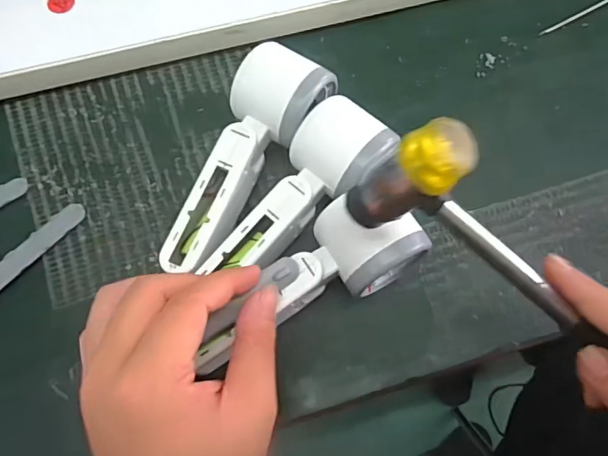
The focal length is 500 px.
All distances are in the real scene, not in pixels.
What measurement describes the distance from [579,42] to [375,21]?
0.165 meters

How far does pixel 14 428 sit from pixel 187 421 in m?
0.171

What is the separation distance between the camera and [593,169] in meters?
0.353

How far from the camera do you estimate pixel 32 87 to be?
1.204ft

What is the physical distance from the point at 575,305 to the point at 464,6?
0.263m

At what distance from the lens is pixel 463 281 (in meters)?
0.333

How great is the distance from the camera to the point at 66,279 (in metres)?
0.346

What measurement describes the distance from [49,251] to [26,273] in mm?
20

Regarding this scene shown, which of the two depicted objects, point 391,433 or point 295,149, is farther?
point 391,433

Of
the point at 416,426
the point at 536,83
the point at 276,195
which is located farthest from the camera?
the point at 416,426

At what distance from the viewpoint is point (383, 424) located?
3.418 ft

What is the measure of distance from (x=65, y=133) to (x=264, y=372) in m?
0.240

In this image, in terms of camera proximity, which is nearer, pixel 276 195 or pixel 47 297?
pixel 276 195

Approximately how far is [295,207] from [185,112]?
131 millimetres

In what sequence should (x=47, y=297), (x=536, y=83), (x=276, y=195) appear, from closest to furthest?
(x=276, y=195), (x=47, y=297), (x=536, y=83)

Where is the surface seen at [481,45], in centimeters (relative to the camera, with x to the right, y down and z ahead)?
(14.1, -14.4, 38.7)

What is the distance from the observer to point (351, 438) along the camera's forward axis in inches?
41.49

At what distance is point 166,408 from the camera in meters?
0.225

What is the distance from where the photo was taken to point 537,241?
0.338m

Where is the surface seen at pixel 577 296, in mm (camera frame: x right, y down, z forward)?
(138, 35, 242)

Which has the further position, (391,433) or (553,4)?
(391,433)

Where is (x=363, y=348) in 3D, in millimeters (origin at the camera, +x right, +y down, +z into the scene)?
(39, 79, 325)

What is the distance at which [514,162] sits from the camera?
1.184 feet
